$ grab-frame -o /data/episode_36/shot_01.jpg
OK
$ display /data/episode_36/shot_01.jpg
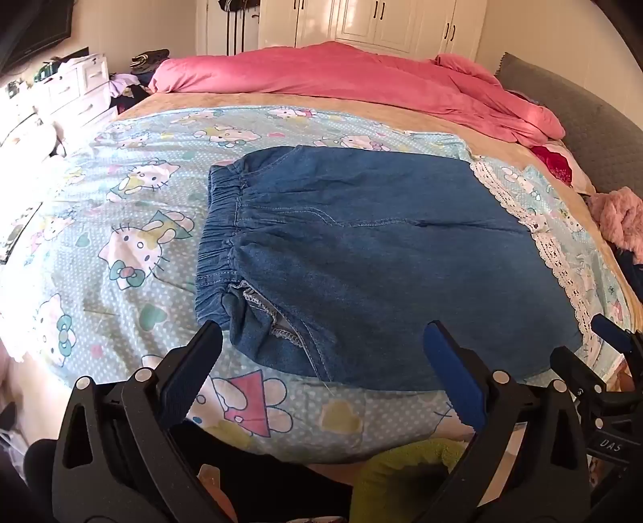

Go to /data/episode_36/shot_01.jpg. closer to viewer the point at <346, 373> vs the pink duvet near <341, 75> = the point at <346, 373>
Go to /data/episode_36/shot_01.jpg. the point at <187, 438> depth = 121 mm
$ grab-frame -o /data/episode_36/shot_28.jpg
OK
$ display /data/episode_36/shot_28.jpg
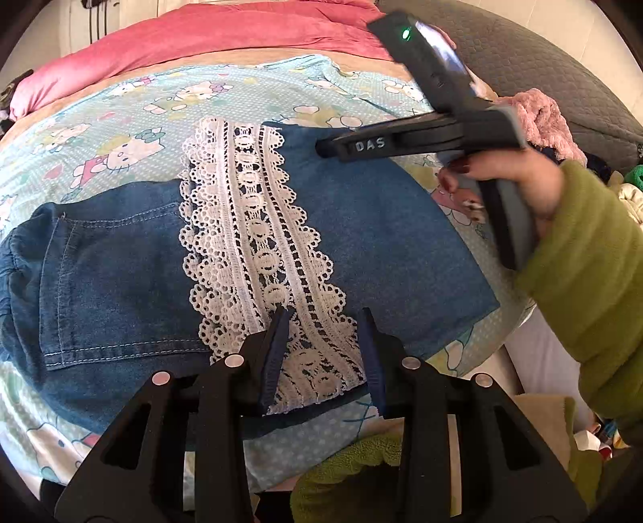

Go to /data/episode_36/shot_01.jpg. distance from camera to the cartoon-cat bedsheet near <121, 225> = 222 mm
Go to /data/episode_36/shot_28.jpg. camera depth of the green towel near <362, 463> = 102 mm
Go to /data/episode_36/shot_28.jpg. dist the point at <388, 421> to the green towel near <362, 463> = 32 mm
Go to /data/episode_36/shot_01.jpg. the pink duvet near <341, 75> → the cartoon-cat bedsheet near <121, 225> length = 716 mm
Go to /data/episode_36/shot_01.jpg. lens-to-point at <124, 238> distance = 210 mm
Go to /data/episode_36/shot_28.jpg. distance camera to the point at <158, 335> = 90 mm
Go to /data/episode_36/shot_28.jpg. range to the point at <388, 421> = 123 mm
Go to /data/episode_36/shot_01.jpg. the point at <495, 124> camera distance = 755 mm
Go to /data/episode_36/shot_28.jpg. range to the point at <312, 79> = 358 mm
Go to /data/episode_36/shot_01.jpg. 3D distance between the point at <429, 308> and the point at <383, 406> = 91 mm
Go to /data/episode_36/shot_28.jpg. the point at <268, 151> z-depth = 177 mm
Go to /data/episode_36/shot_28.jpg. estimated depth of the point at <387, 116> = 323 mm
